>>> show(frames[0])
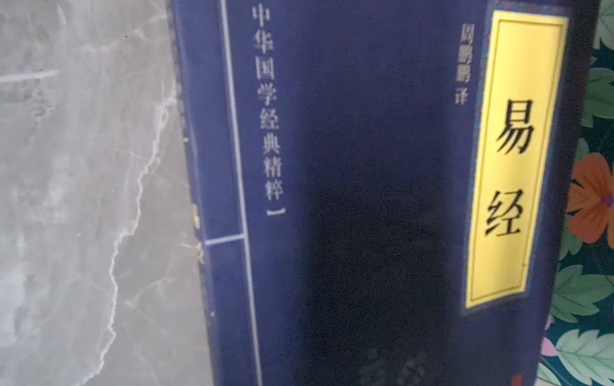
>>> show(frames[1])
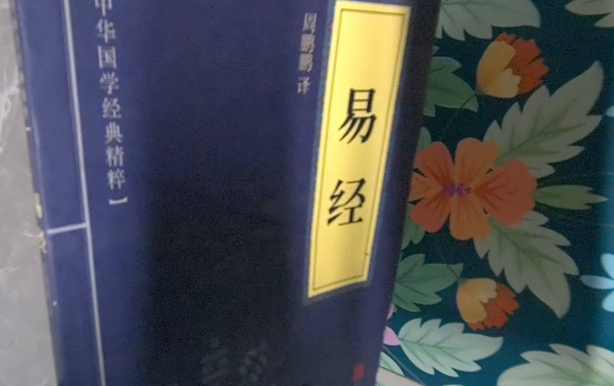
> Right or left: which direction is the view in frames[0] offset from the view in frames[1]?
Left
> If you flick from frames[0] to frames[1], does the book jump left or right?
Left
